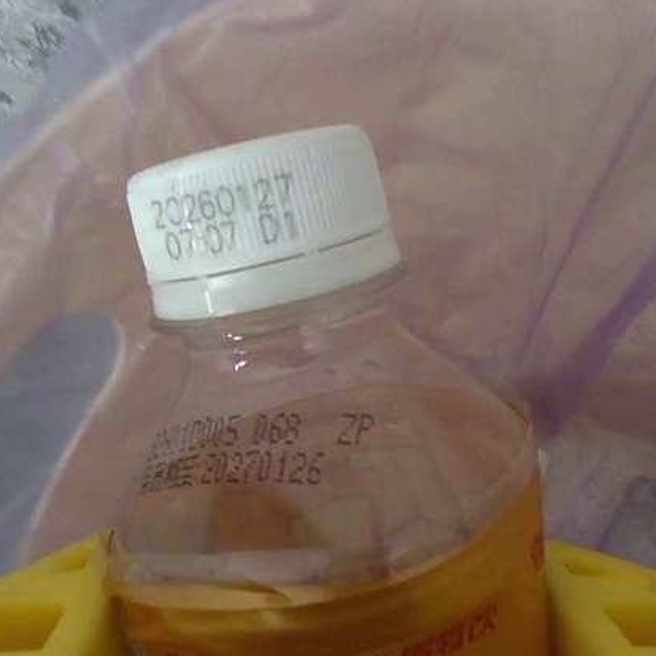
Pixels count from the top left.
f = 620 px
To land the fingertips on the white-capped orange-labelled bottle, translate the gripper 0 cm to the left, 3 cm up and 2 cm back.
